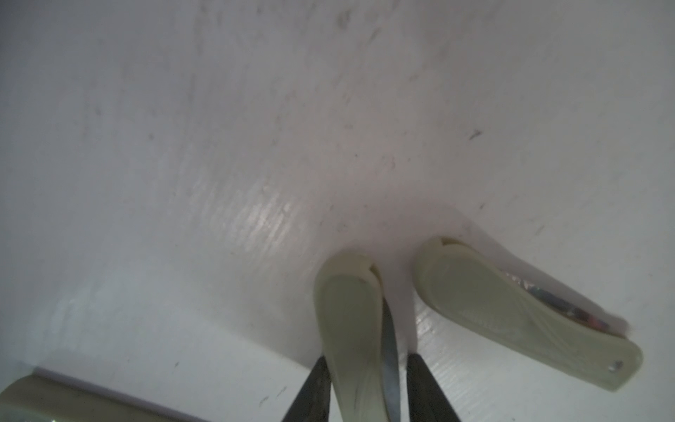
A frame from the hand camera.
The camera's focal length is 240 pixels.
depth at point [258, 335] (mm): 87
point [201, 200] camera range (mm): 69
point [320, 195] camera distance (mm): 69
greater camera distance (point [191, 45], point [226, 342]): point [226, 342]
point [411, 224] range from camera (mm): 74
